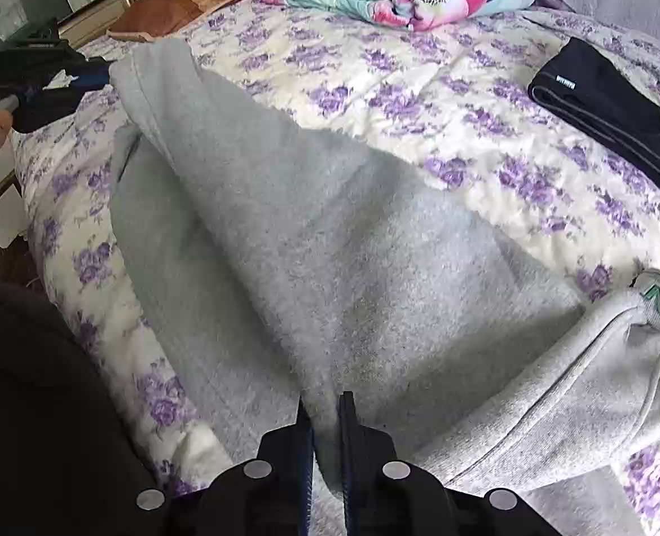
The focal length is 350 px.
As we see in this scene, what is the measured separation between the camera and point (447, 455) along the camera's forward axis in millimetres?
139

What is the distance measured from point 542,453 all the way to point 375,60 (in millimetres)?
435

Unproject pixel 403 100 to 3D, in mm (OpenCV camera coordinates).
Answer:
(79, -185, 342)

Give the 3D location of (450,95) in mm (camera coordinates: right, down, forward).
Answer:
(136, -202, 346)

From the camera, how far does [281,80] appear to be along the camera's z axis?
1.210 feet

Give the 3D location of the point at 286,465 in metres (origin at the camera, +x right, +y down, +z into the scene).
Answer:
(-0.011, 0.051, 0.079)

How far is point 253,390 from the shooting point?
0.170 meters

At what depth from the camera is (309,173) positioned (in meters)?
0.253

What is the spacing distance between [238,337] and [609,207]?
34.2 centimetres

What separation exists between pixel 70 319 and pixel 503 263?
1.130ft

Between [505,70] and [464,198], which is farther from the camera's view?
[505,70]

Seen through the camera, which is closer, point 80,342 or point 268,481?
point 268,481

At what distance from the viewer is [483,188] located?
0.272 m

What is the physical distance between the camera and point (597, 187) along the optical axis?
10.50 inches

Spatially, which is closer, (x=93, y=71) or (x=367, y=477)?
(x=367, y=477)

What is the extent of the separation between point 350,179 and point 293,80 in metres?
0.201

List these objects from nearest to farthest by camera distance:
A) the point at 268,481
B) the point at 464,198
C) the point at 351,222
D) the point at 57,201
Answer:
the point at 268,481 < the point at 351,222 < the point at 464,198 < the point at 57,201

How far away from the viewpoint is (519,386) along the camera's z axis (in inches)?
6.16

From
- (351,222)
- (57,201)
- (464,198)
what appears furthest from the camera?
(57,201)

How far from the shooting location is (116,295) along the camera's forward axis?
0.244m

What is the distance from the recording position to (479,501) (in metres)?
0.062

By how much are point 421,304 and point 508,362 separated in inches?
2.43
